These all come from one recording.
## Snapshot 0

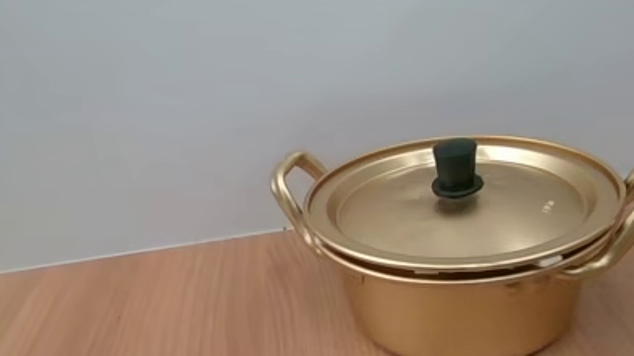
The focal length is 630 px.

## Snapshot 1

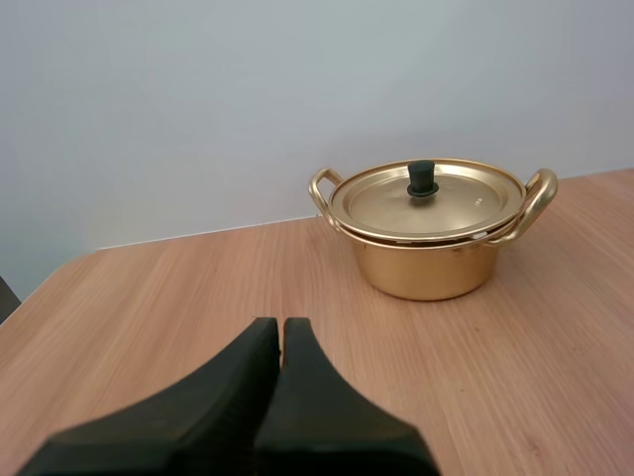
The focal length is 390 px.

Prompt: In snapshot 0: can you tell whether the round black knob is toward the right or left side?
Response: Right.

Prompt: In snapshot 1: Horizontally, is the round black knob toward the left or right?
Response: Right.

